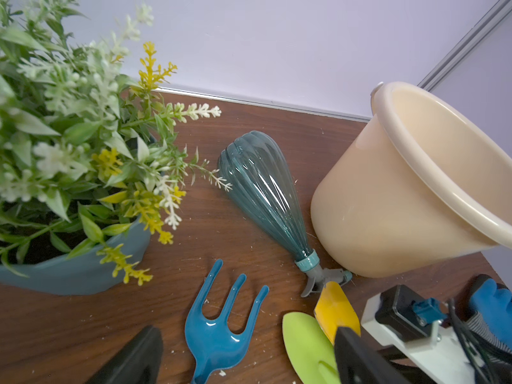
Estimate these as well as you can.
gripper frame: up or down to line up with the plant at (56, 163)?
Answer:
up
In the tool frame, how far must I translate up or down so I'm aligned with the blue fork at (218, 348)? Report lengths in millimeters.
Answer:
131 millimeters down
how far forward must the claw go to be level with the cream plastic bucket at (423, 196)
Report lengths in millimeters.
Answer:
113 millimeters
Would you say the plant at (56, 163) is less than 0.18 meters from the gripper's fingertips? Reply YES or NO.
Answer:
YES
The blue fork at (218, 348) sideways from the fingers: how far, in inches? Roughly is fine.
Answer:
1 inch to the left
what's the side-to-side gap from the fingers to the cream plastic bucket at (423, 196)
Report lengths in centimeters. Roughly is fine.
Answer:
16 centimeters to the right
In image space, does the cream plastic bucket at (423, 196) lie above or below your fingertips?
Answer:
above
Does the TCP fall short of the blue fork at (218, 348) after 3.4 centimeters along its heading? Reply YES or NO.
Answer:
YES
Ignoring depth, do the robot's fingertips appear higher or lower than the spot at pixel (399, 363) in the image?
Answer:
higher
